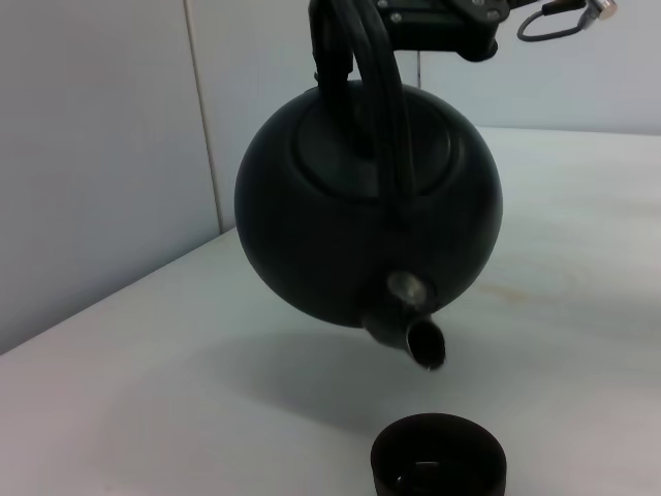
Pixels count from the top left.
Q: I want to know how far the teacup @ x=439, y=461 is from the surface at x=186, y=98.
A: 13.8 inches
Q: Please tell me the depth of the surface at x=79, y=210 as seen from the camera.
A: 17.2 inches
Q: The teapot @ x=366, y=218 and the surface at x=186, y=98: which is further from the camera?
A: the surface at x=186, y=98
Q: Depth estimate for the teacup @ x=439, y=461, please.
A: 10.4 inches
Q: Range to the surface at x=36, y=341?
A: 16.2 inches
